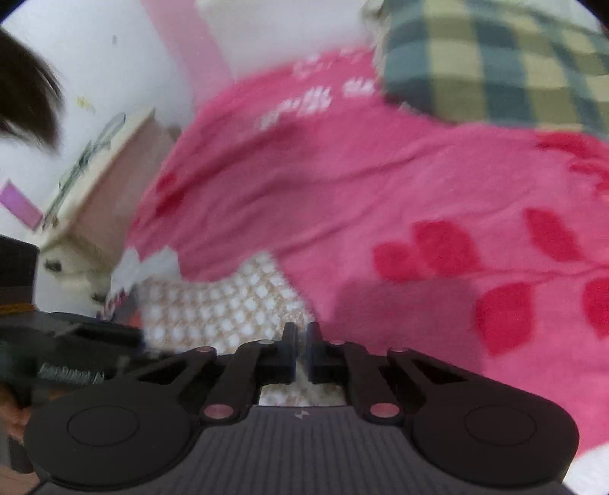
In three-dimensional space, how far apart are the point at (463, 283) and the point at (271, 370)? 10.9 centimetres
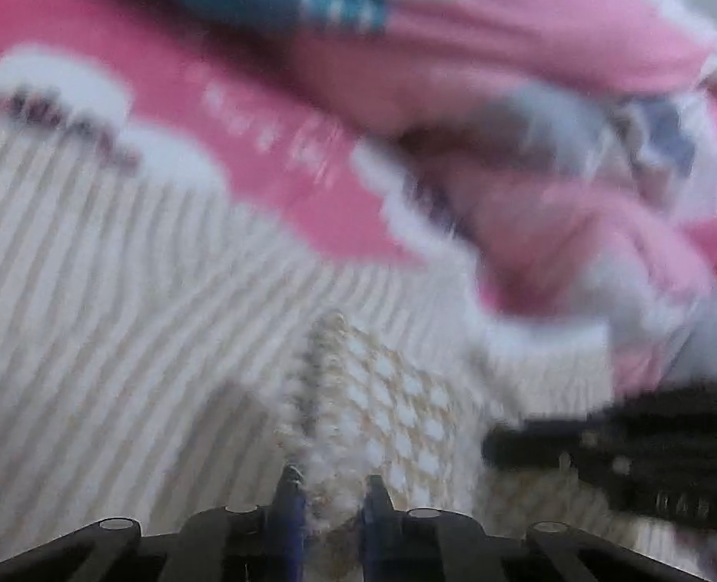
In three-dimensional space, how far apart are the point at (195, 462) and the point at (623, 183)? 48.9 centimetres
